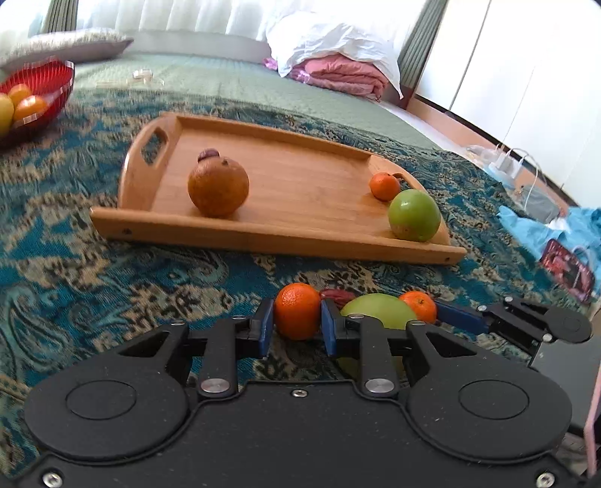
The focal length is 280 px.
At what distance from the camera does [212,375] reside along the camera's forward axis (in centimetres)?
6.4

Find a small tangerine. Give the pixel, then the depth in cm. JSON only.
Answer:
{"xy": [384, 185], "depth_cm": 34.9}

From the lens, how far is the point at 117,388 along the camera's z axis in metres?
0.050

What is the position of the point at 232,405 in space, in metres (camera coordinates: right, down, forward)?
(-0.015, 0.038, 0.053)

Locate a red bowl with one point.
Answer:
(45, 80)

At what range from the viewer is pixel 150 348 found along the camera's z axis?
7.9 centimetres

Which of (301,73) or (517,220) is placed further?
(301,73)

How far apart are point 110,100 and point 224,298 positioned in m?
0.502

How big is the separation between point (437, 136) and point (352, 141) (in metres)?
0.880

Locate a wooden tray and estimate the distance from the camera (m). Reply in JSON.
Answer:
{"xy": [301, 179], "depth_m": 0.337}

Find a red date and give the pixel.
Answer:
[336,295]

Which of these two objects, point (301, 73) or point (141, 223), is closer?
point (141, 223)

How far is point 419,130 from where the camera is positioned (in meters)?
1.070

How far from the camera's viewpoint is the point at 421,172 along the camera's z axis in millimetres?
534

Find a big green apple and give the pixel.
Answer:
(376, 310)

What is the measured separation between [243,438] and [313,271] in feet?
0.620

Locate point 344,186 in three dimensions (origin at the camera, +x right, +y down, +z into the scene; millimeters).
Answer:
(60, -65, 360)

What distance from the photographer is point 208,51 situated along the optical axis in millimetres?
1298

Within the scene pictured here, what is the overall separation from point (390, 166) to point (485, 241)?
0.205 metres

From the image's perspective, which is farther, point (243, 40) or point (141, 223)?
point (243, 40)

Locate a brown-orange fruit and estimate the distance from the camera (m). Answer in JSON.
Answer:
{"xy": [218, 186], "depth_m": 0.211}

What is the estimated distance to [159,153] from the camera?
0.278 metres

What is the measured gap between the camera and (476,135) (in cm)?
112.8
